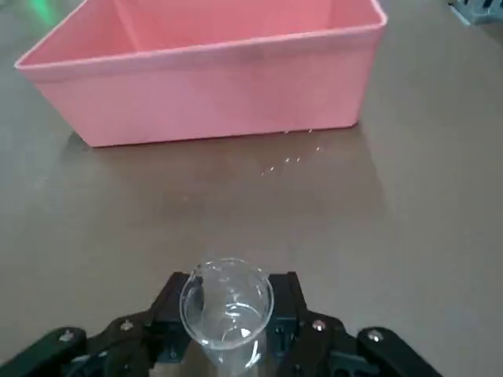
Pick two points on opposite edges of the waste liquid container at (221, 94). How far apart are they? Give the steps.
Real size ≈ 30.3 cm
Edges: (22, 73), (368, 73)
Apparent size = 368 - 22 = 346 px
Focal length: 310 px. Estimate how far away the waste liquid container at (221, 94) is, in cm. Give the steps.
Distance from the camera = focal length · real size / apparent size = 310 · 30.3 / 346 = 27.1 cm
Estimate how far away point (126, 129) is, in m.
0.319
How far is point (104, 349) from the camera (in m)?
0.091
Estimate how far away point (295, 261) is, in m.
0.225
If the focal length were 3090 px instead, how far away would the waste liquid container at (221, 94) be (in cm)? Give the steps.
Distance from the camera = focal length · real size / apparent size = 3090 · 30.3 / 346 = 270.6 cm
